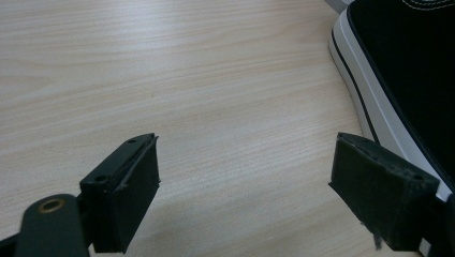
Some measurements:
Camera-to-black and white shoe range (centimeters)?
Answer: 15.1
